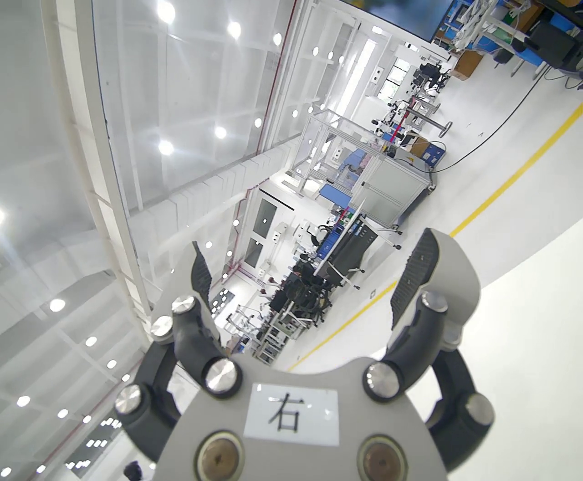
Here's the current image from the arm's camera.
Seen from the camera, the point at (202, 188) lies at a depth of 3.86 meters.
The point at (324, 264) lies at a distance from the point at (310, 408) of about 3.74 meters.
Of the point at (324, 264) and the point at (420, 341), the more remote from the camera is the point at (324, 264).
